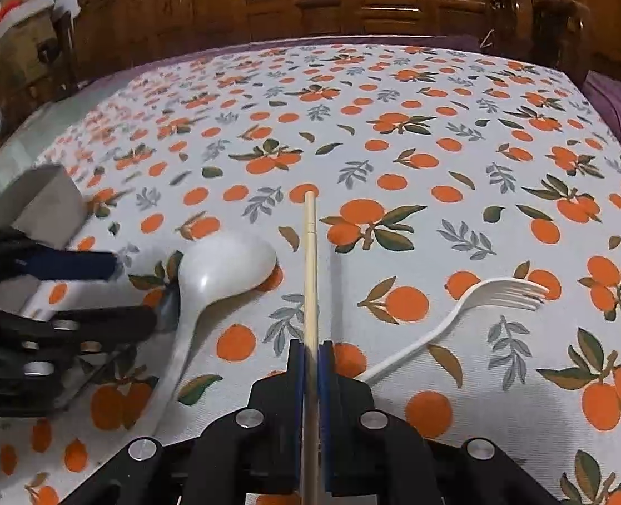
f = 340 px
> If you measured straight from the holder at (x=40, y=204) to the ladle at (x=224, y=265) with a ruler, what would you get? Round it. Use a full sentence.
Measured in 3D, the distance from the holder at (x=40, y=204) to the ladle at (x=224, y=265) is 19 cm.
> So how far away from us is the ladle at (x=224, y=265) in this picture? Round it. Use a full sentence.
The camera sees the ladle at (x=224, y=265) at a depth of 17 cm.
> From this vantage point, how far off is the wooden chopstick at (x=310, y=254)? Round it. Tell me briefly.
The wooden chopstick at (x=310, y=254) sits 15 cm from the camera.
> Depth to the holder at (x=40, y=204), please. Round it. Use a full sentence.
From where the picture was taken, the holder at (x=40, y=204) is about 21 cm away.
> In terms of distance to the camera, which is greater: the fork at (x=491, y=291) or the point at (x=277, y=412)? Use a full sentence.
Ranking the fork at (x=491, y=291) and the point at (x=277, y=412) by depth, the farther comes out as the fork at (x=491, y=291).
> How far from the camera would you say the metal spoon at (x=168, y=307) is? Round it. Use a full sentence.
Along the camera's viewing axis, the metal spoon at (x=168, y=307) is 18 cm out.
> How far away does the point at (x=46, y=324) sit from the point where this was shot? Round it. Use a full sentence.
By my estimate, the point at (x=46, y=324) is 10 cm from the camera.
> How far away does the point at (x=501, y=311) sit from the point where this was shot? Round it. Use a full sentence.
By my estimate, the point at (x=501, y=311) is 15 cm from the camera.
